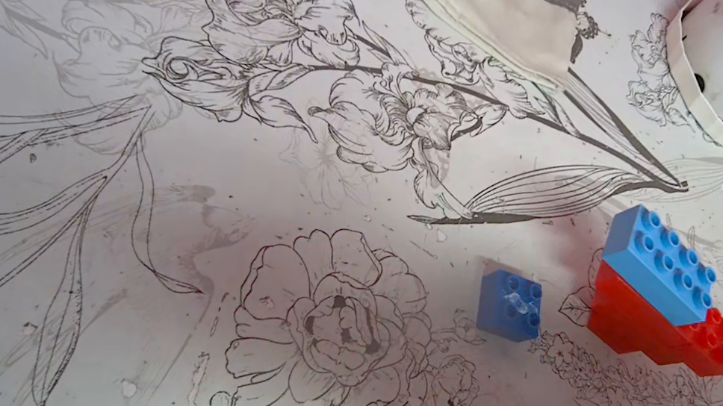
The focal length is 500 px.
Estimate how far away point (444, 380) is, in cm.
28.0
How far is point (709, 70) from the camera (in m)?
0.464
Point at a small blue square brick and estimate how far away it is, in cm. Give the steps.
Pixel: (512, 297)
Edge pixels: (478, 300), (540, 310)
Size in pixels = sqrt((540 - 478)**2 + (310 - 300)**2) = 63 px
Physical size ~ 3.6 cm
Depth = focal length * physical size / size in pixels = 500 * 3.6 / 63 = 28.6 cm
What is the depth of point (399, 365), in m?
0.270
